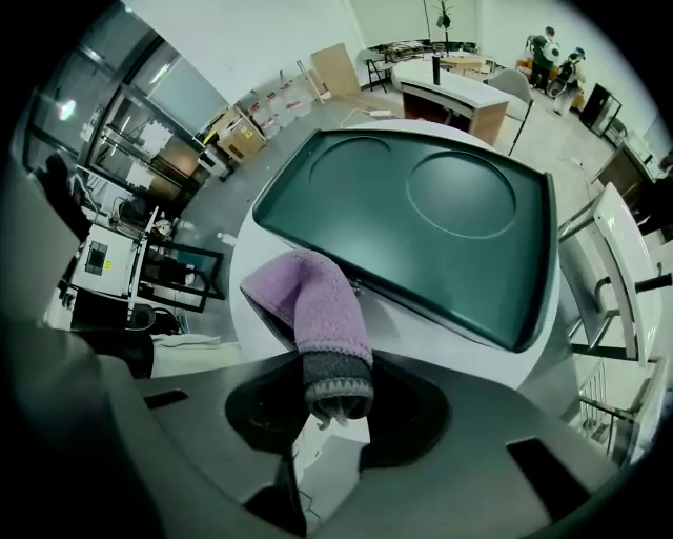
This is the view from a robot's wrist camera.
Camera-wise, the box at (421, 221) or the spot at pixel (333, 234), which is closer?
The box at (421, 221).
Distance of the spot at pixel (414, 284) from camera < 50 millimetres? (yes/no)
No.
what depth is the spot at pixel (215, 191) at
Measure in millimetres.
Around 2063 millimetres.
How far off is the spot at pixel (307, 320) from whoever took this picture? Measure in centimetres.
Around 8.7 centimetres.
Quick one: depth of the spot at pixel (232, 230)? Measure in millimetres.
Around 1487 millimetres.
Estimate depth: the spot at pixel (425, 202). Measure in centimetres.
Around 9.8 centimetres.
